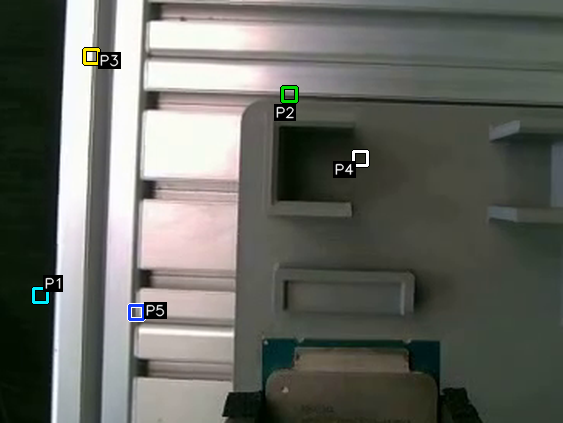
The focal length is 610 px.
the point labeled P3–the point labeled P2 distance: 9.0 centimeters
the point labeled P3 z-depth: 27.4 centimeters
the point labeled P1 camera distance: 115.5 centimeters
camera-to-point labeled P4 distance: 26.3 centimeters
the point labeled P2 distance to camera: 27.1 centimeters
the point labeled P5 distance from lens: 28.2 centimeters
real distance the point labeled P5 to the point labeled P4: 12.2 centimeters
